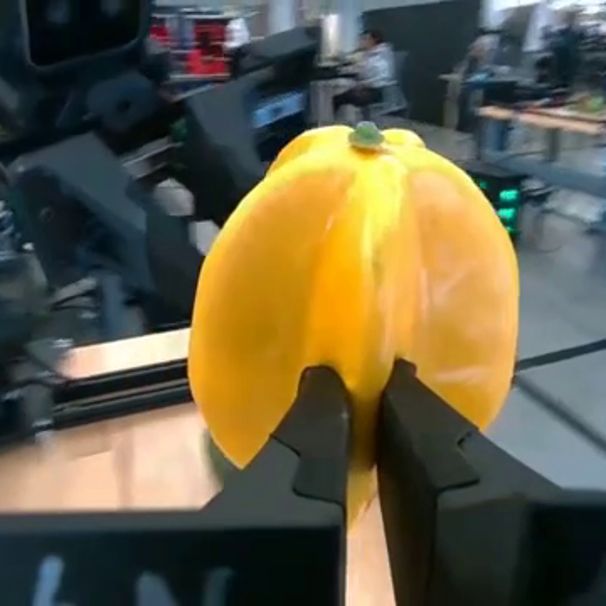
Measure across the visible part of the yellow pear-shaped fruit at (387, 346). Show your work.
Actual span: about 6.8 cm
Edge pixels: (226, 224), (488, 423)
Apparent span = sqrt((488 - 226)^2 + (423 - 224)^2) = 329 px
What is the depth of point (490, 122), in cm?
397.5
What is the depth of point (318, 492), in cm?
6.0
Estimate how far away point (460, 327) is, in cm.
10.9
